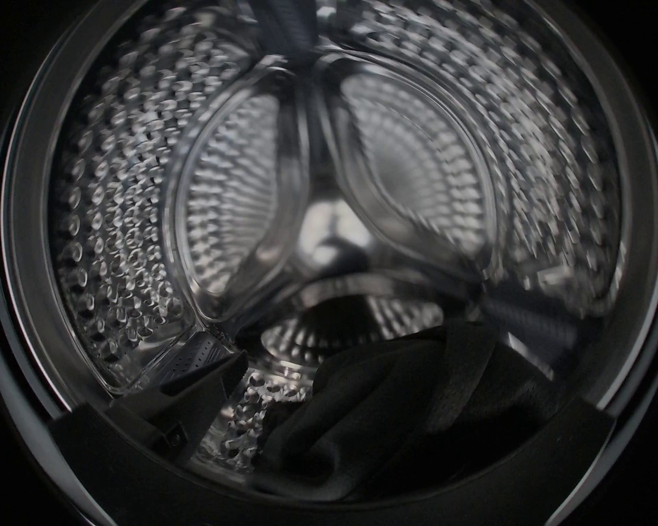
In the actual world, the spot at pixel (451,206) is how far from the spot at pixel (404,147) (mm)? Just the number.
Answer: 83
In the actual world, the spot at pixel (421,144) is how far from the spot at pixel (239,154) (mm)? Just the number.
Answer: 200
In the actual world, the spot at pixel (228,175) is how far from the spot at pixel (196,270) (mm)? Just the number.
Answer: 130
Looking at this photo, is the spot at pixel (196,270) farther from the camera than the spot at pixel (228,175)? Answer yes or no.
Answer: Yes.
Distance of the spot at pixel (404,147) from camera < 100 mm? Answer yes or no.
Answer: No.
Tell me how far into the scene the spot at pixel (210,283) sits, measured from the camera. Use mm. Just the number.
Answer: 208
